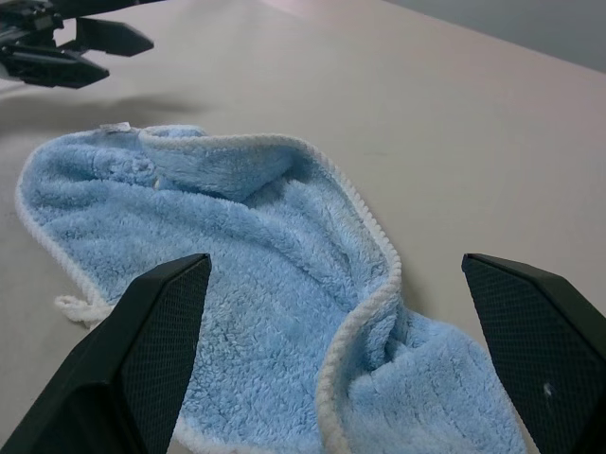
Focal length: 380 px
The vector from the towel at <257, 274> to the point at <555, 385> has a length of thirteen centimetres.
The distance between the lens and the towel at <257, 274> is eighteen centimetres.
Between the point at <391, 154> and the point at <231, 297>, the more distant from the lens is the point at <391, 154>.
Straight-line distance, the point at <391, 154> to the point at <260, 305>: sixteen centimetres.
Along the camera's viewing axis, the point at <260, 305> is seventeen centimetres out.
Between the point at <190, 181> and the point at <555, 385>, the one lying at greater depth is the point at <190, 181>.
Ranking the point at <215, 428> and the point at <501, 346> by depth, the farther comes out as the point at <215, 428>.
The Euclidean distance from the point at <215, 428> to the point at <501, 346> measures ten centimetres.
